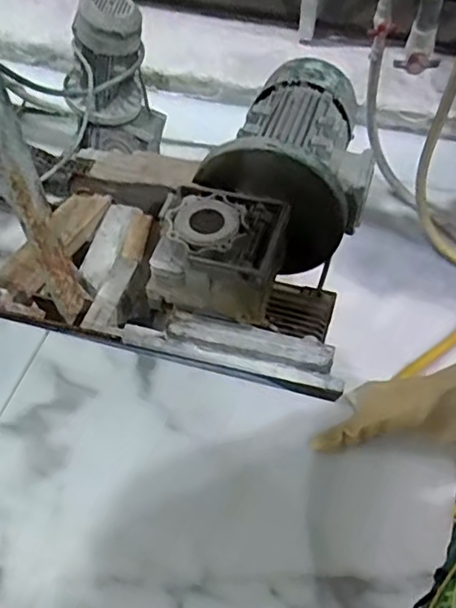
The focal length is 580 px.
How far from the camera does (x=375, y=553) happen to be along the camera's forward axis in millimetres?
492

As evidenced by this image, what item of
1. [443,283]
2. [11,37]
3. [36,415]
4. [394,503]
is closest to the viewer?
[394,503]

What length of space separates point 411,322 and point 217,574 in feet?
4.377

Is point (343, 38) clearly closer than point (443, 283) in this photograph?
No

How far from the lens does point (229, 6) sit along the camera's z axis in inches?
104.42

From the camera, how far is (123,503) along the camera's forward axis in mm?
527

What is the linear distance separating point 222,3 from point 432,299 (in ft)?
5.709

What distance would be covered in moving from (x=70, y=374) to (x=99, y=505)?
15.9cm

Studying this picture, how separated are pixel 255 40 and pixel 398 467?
6.704 ft

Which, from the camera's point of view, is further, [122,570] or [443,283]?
[443,283]

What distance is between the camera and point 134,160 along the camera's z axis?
46.47 inches

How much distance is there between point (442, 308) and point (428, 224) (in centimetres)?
26.9

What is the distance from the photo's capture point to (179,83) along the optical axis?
2.275m

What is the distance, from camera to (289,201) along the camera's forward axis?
2.316 ft

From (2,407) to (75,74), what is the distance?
1.103m

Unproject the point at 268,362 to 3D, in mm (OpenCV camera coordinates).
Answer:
(47, 69, 674)

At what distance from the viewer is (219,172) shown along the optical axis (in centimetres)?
69.5

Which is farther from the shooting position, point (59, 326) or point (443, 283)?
point (443, 283)

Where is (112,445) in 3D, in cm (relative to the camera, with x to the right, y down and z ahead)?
(-11.6, 14.2, 56.8)

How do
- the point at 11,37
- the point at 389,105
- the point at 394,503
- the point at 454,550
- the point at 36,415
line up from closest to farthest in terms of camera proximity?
the point at 454,550 < the point at 394,503 < the point at 36,415 < the point at 389,105 < the point at 11,37

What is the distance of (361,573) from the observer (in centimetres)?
48.3

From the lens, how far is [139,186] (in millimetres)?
1099

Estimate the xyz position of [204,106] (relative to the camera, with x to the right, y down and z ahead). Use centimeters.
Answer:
(-8.6, -70.5, 216.9)
